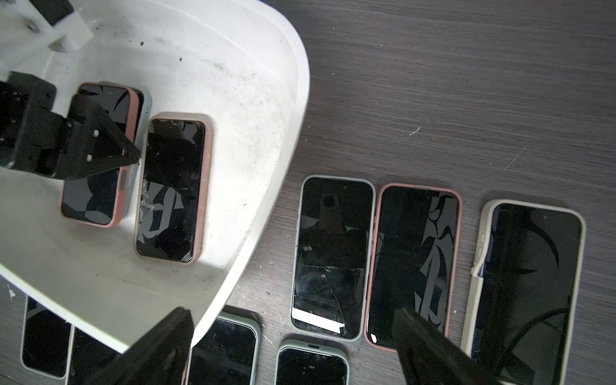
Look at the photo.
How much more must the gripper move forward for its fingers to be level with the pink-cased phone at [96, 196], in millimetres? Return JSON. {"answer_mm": 150}
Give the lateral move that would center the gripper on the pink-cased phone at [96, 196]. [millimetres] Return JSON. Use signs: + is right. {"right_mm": -230}
